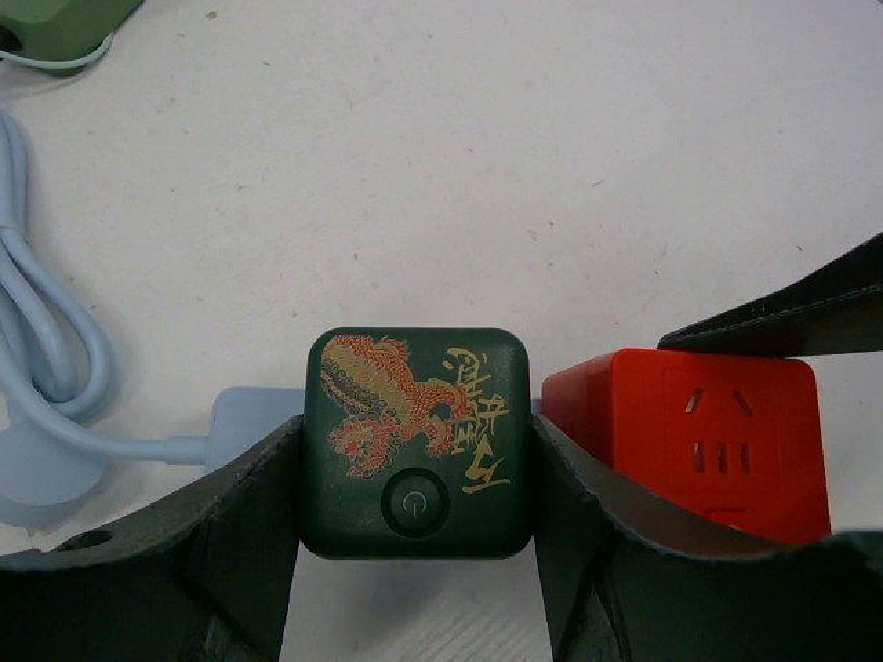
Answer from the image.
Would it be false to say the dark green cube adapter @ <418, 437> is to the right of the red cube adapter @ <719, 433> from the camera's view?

Yes

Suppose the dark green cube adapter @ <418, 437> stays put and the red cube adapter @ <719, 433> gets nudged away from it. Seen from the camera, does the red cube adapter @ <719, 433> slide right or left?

Right

